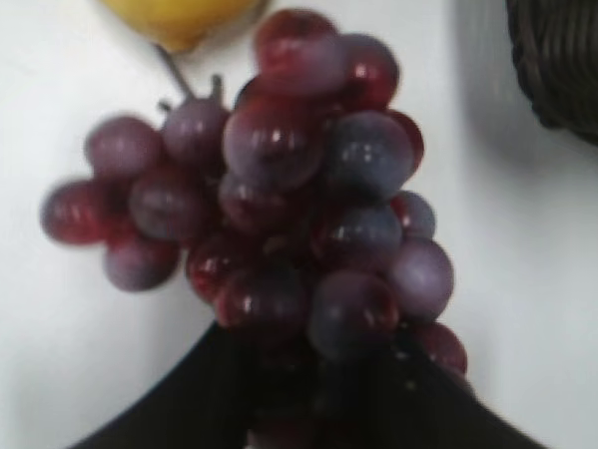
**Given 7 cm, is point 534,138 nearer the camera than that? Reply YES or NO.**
NO

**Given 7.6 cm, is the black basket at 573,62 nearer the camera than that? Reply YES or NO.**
NO

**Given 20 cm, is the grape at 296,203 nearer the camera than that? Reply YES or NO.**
YES

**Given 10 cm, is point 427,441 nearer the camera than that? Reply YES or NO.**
YES

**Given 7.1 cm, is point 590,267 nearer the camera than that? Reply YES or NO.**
NO

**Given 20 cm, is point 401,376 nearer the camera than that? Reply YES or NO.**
YES

